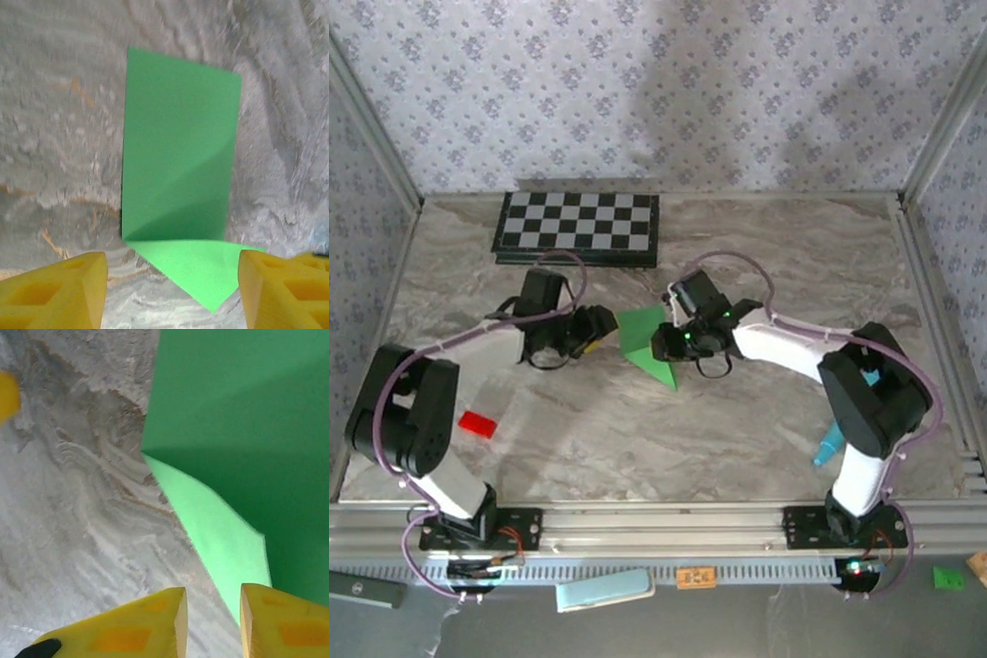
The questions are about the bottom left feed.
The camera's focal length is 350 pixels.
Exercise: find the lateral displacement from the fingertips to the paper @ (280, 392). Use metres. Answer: 0.03 m to the right.
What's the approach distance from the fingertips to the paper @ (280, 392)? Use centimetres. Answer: 7 cm.
